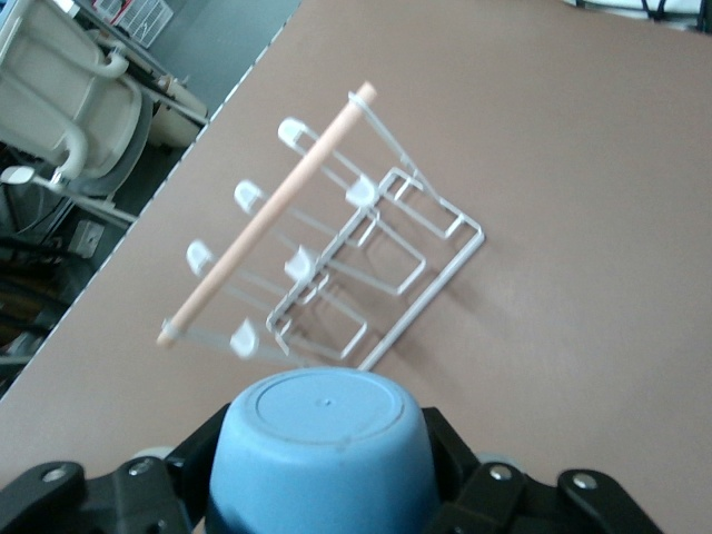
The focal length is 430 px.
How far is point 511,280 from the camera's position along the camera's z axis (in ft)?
1.255

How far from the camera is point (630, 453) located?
30.3 centimetres

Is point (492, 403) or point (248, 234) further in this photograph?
point (492, 403)

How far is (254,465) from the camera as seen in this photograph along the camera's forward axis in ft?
0.406

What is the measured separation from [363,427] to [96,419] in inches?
24.70

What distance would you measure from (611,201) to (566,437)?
19.6 cm

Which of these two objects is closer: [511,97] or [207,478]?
[207,478]

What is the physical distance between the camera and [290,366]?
1.545 ft

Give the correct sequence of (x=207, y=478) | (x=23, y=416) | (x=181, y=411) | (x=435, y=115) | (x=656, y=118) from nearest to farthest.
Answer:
(x=207, y=478)
(x=656, y=118)
(x=435, y=115)
(x=181, y=411)
(x=23, y=416)

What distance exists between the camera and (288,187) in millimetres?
315

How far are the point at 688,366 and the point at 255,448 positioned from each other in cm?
31.7

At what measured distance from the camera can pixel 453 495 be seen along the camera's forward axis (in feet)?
0.390

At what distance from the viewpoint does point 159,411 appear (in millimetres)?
550

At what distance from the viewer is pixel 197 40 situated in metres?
2.362

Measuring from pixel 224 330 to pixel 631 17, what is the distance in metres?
0.546

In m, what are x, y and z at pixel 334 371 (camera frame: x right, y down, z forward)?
(-0.010, 0.038, 0.167)

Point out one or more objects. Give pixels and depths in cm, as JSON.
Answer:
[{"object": "rack", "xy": [384, 261], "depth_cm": 45.2}, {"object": "cup", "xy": [320, 452], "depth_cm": 12.2}]

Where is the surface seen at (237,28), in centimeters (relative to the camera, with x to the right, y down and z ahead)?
(-62.6, -125.0, 219.6)
